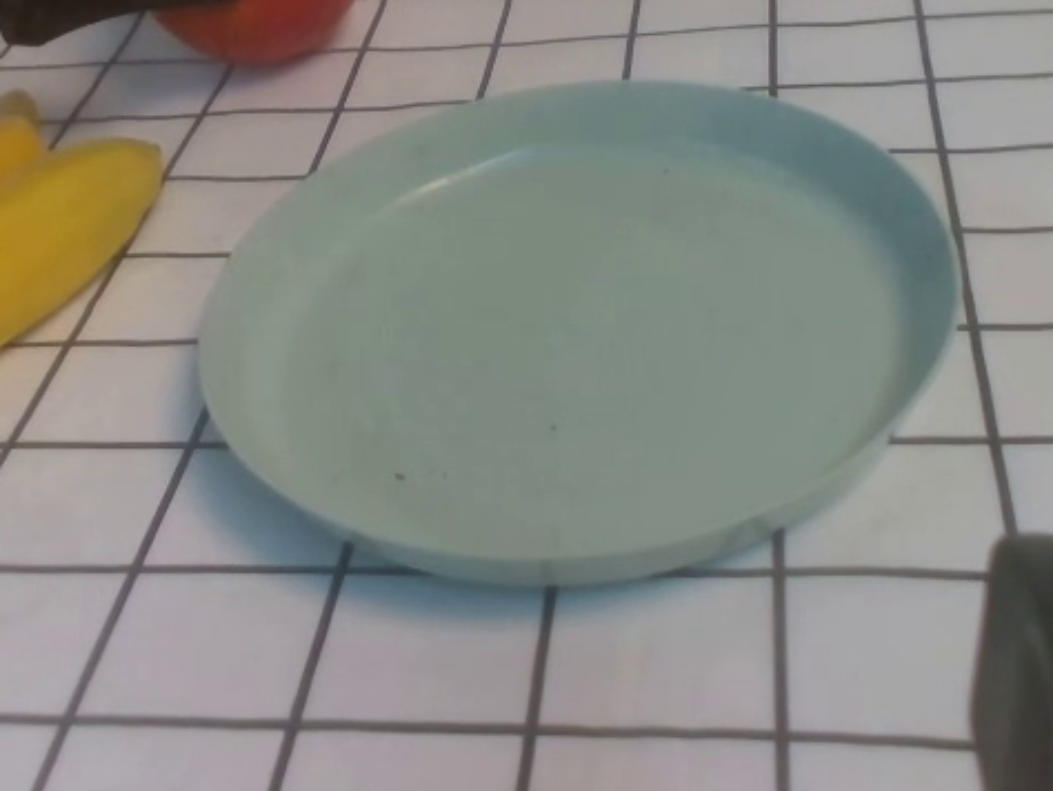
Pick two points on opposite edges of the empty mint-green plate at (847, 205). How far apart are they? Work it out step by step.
Real span ≈ 18.3 cm
Edges: (203, 334), (949, 334)
Apparent span = 949 - 203 = 746 px
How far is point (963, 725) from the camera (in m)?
0.256
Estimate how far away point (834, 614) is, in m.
0.280
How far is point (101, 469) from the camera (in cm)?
34.0
